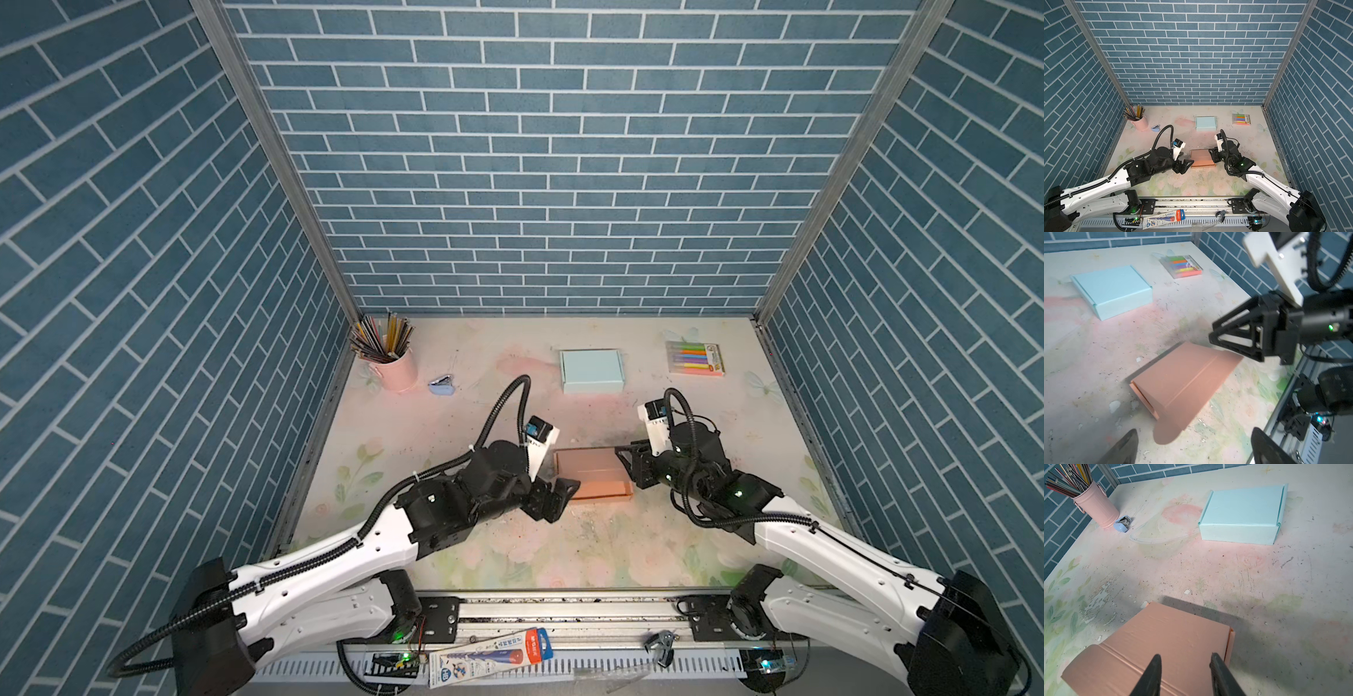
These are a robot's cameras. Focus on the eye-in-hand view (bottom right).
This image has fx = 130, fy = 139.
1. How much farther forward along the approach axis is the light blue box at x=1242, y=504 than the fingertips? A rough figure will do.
About 0.25 m
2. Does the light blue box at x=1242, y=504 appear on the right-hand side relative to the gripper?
Yep
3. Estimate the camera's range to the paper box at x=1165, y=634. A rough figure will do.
About 0.18 m
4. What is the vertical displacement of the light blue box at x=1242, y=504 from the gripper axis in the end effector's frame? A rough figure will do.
Up by 0.11 m
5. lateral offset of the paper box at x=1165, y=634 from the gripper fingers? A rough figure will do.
Left by 0.02 m
